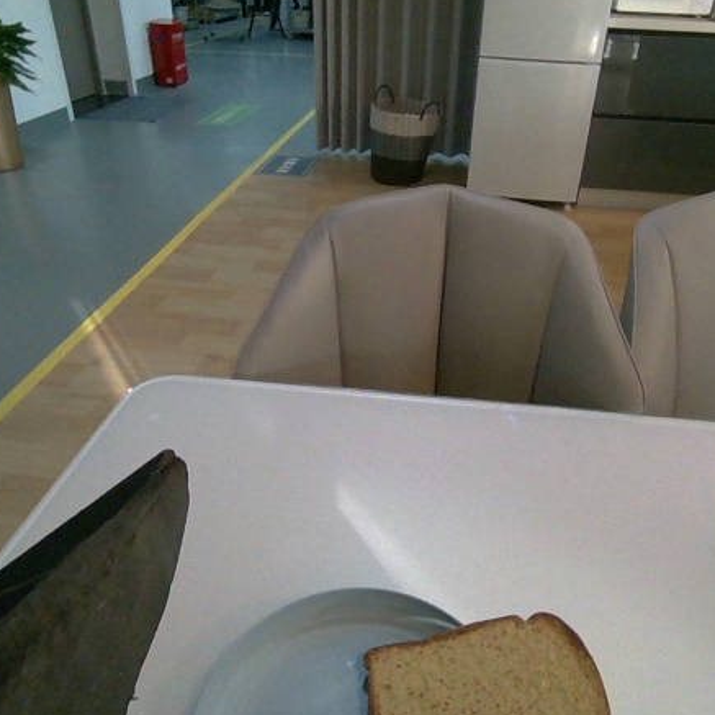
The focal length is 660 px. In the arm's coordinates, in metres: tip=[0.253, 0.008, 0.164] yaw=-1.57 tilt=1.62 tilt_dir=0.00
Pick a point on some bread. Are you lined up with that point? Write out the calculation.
Bread: pixel (485, 676)
Spot straight below the gripper: below the image
Error right in the image ≈ 0.058 m
Error up in the image ≈ 0.177 m
Image right, in the arm's axes = (cos(yaw), sin(yaw)) = (cos(-1.57), sin(-1.57)) = (0.001, -1.000)
Image up, in the arm's axes = (-sin(yaw), cos(yaw)) = (1.000, 0.001)
Move = error right · image right + error up · image up = 0.058 · (0.001, -1.000) + 0.177 · (1.000, 0.001) = (0.177, -0.058) m
New position = tip + move = (0.253, 0.008) + (0.177, -0.058) = (0.430, -0.050) m
Length of the move = √(0.177² + (-0.058)²) = 0.186 m
Lined up (within 0.02 m)? 0.186 ≥ 0.02, so no
